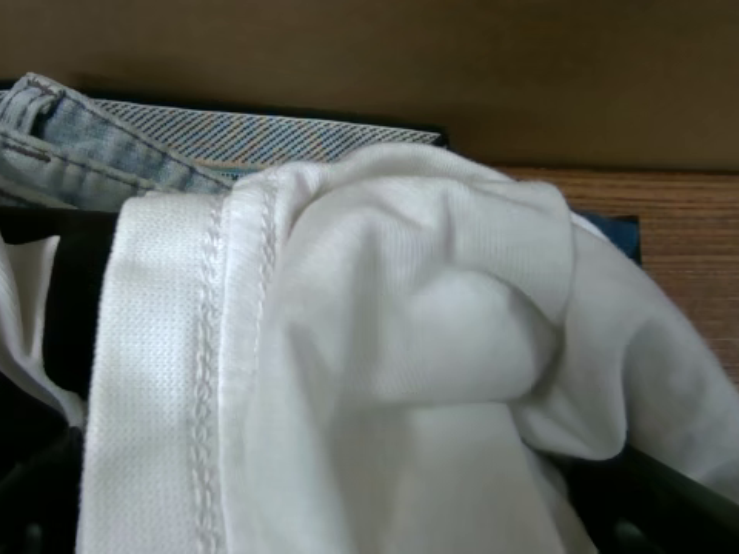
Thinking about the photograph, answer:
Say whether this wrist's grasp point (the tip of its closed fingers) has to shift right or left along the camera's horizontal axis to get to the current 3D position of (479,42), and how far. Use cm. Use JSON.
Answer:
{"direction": "right", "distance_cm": 4.0}

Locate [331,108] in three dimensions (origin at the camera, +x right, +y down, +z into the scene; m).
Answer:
(-0.014, -0.061, 0.180)

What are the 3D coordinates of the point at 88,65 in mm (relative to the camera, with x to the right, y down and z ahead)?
(-95, -72, 162)

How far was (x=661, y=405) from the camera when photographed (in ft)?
0.28

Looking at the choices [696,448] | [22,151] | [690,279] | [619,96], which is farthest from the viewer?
[690,279]

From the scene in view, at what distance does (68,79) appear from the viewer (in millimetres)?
169

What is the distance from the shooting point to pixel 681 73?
0.16 metres

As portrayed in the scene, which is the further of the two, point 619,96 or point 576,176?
point 576,176

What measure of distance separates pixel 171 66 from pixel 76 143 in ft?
0.13

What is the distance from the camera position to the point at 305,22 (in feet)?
0.47

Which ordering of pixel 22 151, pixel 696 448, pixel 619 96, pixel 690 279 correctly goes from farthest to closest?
pixel 690 279 > pixel 619 96 > pixel 22 151 > pixel 696 448

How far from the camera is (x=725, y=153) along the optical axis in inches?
7.72

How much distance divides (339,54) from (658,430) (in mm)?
130

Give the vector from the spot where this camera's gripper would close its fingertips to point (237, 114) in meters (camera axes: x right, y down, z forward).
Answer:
(-0.041, -0.093, 0.085)

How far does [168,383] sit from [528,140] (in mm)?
166

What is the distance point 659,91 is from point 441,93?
6.9cm

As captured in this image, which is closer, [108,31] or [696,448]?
[696,448]

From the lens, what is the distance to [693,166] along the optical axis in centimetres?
20.6

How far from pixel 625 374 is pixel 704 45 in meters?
0.12

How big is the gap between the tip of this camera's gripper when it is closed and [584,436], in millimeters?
45

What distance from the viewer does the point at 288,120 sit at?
7.09 inches

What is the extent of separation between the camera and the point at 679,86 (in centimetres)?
16.4

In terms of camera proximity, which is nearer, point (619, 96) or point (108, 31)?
point (108, 31)

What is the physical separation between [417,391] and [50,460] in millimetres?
61

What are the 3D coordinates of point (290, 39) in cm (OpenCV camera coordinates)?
(-2.4, -7.2, 14.9)

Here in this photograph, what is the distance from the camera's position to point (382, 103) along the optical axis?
17.6cm

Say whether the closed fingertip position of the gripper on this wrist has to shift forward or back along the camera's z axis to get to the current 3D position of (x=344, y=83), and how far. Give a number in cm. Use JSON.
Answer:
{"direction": "forward", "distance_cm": 7.3}
